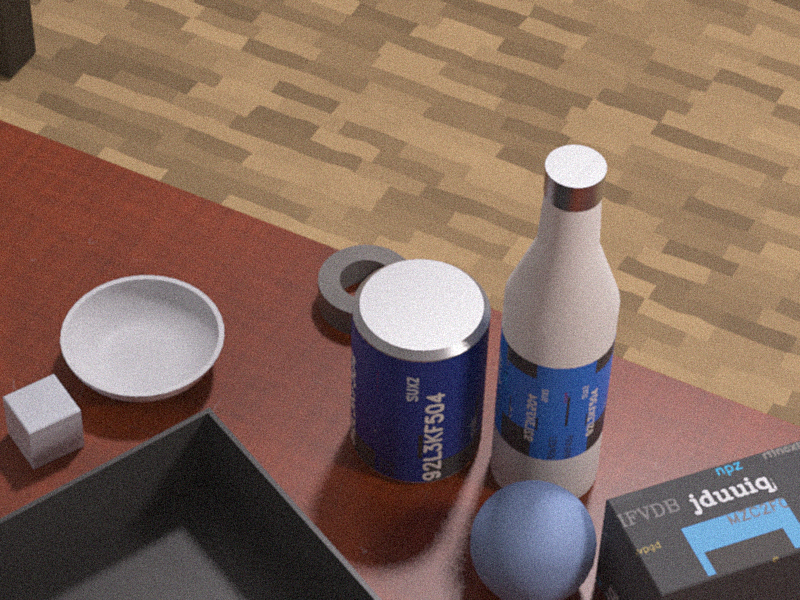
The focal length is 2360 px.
Q: What is the depth value of the ball at pixel 533,542? Reply in plain English.
A: 121 cm or so.
Q: Please give distance of the cube at pixel 43,421 from the ball at pixel 533,542. Reply in plain English.
A: My estimate is 28 cm.
Q: From the camera's viewpoint, is the can at pixel 418,370 closer in than pixel 209,146? (Y/N)
A: Y
Q: Measured from the camera, is pixel 787,415 farther than the cube at pixel 43,421? (Y/N)
A: Y
Q: What's the depth of the bowl at pixel 142,337 in this frame? Reply in plain English.
A: It's about 138 cm away.
Q: For this image, determine the depth of pixel 163,269. Reply in plain English.
A: 142 cm or so.
Q: Out of pixel 757,458 and pixel 477,269, which is closer in? Reply in plain English.
A: Pretty sure it's pixel 757,458.
